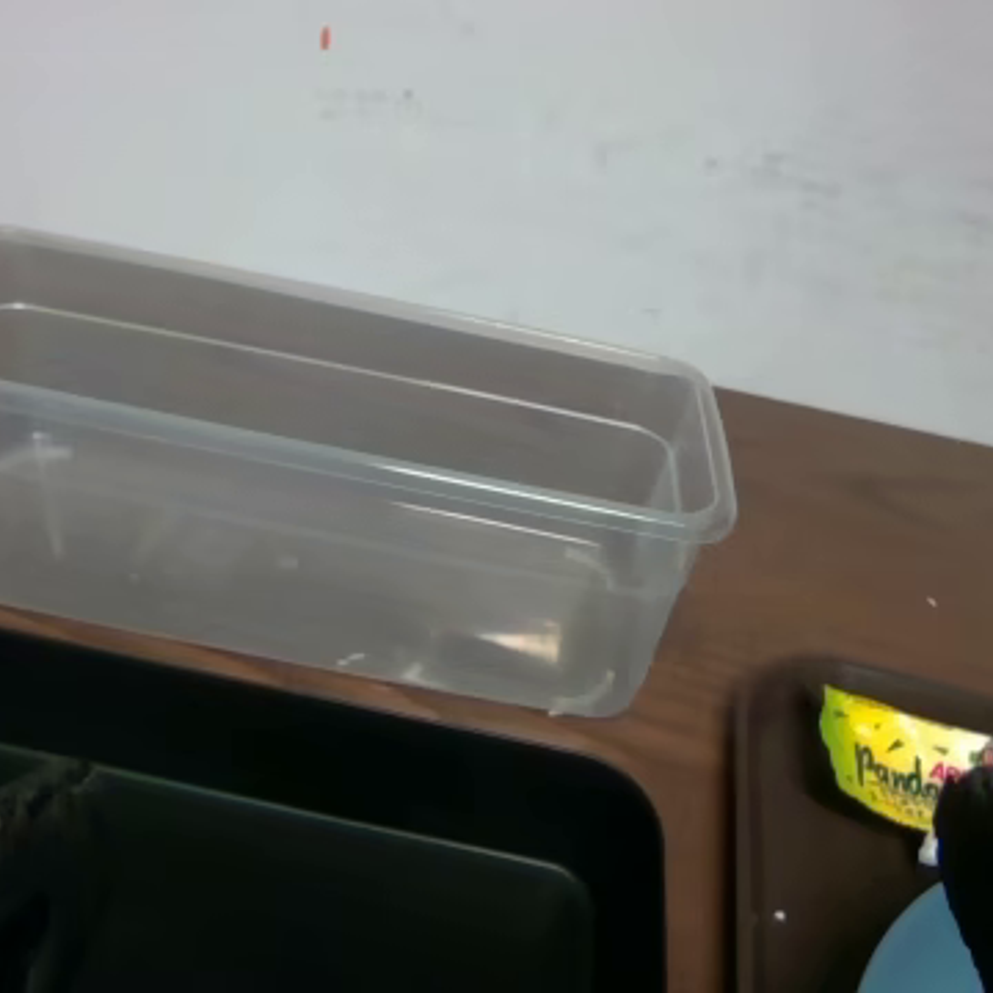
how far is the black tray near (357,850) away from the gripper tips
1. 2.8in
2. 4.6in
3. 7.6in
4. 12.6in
3.
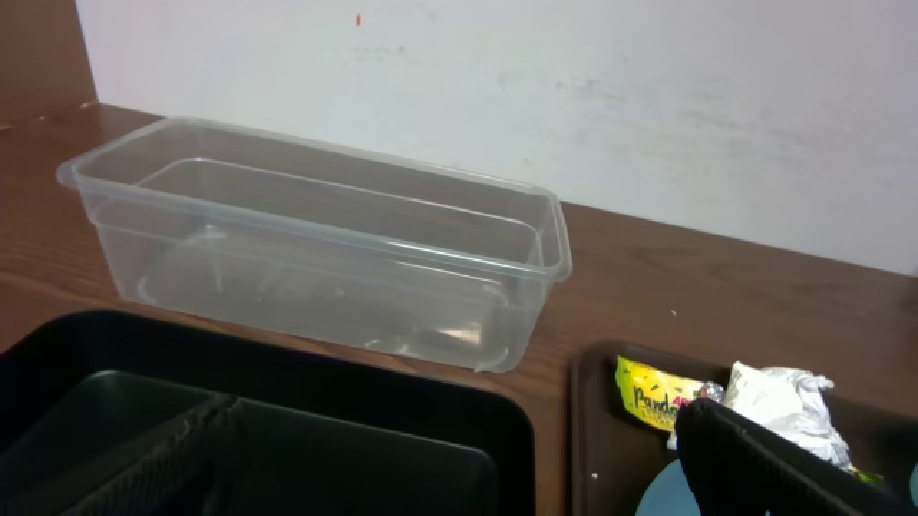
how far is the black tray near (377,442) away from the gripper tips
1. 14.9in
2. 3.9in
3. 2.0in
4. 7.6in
4.
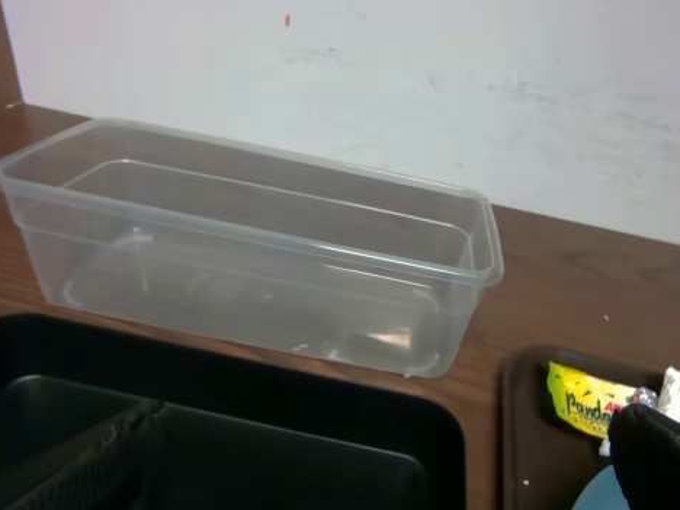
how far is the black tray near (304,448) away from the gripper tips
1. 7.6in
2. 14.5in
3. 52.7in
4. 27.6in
1.
